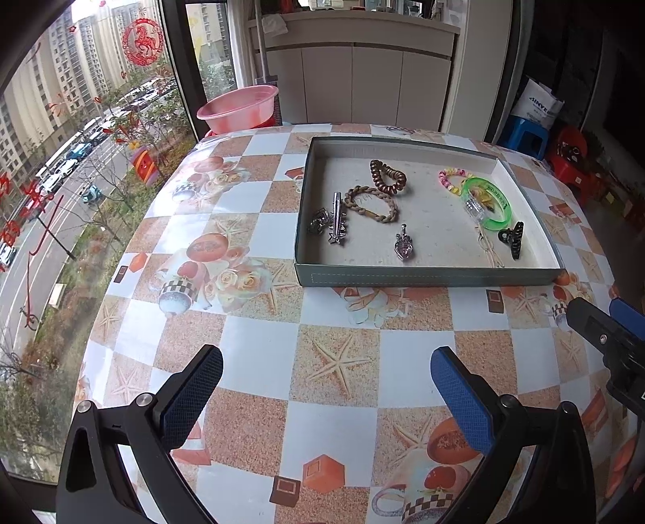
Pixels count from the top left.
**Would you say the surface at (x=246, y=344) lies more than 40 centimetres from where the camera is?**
nope

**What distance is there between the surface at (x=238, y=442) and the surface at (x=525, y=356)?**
around 26.3 centimetres

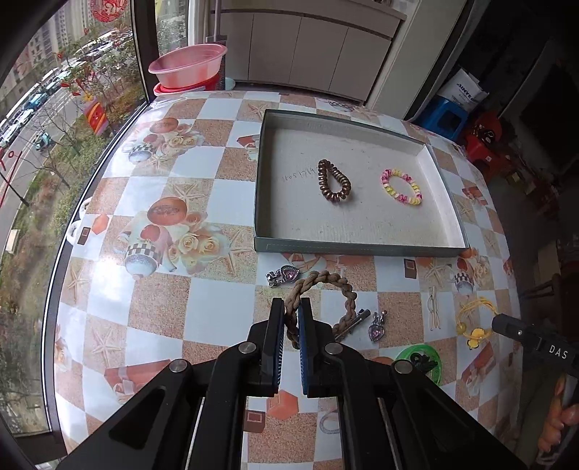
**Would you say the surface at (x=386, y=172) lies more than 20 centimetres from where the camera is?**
yep

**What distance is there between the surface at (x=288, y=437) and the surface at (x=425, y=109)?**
around 188.4 centimetres

